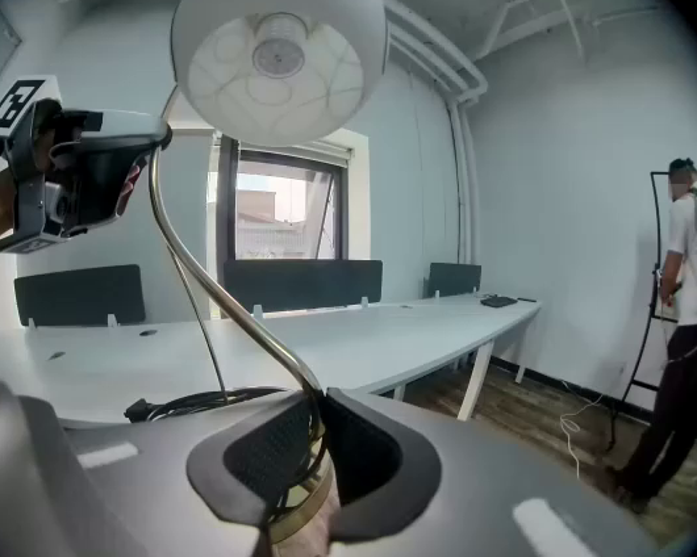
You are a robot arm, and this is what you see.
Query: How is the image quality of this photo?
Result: Wide-angle and distorted, somewhat soft
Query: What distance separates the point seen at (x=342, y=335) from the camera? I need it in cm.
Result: about 65.7 cm
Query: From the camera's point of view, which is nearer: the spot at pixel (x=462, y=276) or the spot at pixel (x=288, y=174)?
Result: the spot at pixel (x=288, y=174)
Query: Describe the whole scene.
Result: A gripper is holding a lamp with a curved gold-coloured stem and a rounded pale shade in a room with light walls. Behind it are a long white desk with dark divider panels, a window, and some white pipes. A person in a white top and dark trousers stands at the right edge, and part of another gripper-like device is at the upper left.
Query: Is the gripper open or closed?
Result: Mostly closed, around the lamp's stem
